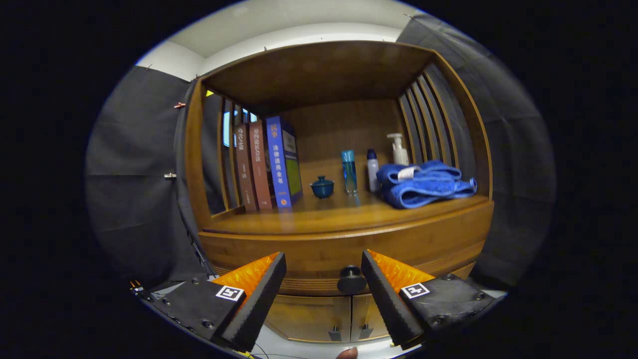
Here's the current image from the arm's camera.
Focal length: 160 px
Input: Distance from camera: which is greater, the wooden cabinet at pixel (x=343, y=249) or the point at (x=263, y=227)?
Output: The more distant is the point at (x=263, y=227).
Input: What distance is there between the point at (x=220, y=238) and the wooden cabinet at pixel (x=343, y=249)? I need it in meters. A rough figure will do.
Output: 0.19 meters
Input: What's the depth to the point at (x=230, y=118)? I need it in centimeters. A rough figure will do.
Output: Estimated at 37 centimeters.
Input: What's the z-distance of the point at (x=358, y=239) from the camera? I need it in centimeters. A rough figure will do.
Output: Roughly 19 centimeters.
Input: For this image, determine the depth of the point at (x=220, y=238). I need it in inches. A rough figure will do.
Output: Close to 8 inches.
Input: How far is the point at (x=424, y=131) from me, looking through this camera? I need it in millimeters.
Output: Around 380 millimeters.
